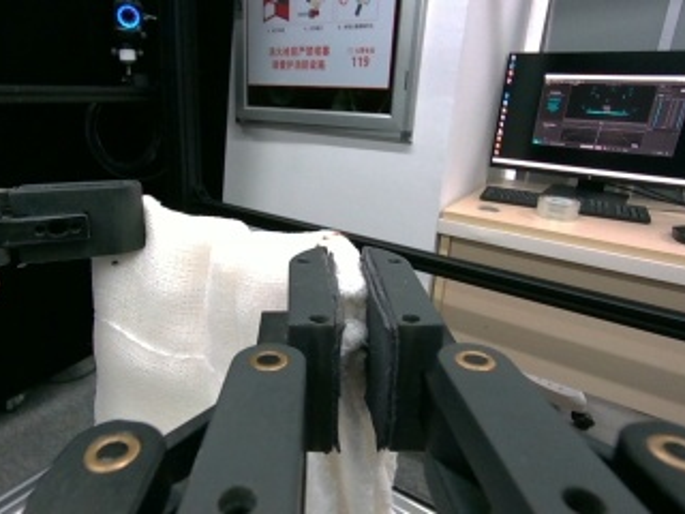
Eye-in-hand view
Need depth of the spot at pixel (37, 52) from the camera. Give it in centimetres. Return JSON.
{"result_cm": 108.5}
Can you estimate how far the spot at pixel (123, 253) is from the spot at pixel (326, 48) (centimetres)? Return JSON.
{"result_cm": 129.7}
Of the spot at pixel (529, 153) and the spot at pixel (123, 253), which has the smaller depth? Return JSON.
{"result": "spot at pixel (123, 253)"}
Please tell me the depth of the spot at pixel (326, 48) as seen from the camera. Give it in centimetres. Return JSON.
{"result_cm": 131.5}
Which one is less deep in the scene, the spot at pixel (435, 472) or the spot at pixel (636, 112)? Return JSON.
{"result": "spot at pixel (435, 472)"}
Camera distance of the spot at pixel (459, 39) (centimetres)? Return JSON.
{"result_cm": 115.3}
